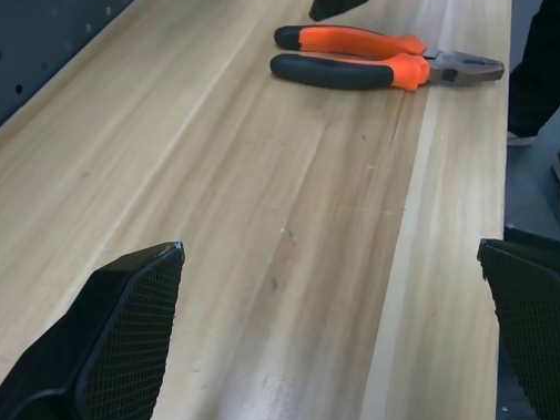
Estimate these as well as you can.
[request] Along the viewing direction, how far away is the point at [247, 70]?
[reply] roughly 29 centimetres
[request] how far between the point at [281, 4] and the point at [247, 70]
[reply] roughly 9 centimetres
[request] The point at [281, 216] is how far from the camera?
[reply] roughly 23 centimetres
